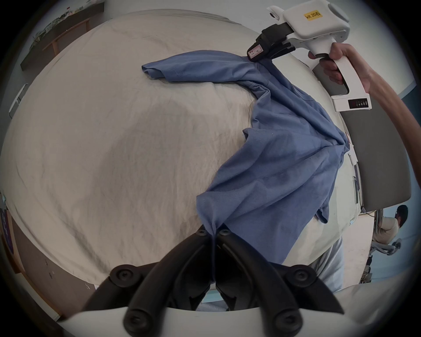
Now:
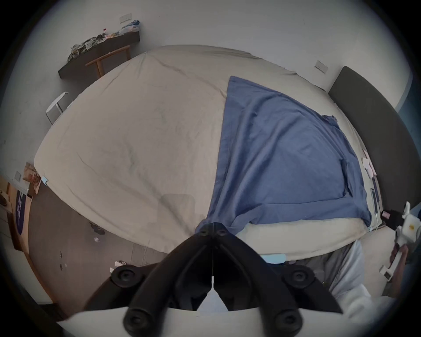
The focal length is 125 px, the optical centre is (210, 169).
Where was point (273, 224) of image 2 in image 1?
hidden
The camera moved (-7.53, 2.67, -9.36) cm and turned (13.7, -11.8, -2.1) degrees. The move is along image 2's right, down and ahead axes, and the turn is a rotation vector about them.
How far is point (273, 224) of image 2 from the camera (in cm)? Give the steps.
In image 1: hidden, so can't triangulate
Depth ~ 17.8 cm
